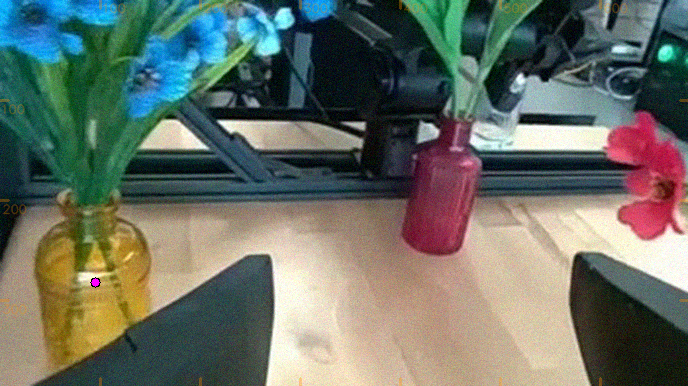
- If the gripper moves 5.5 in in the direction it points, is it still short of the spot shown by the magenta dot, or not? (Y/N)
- Y.
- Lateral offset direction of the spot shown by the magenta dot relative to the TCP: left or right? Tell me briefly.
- My answer: left.
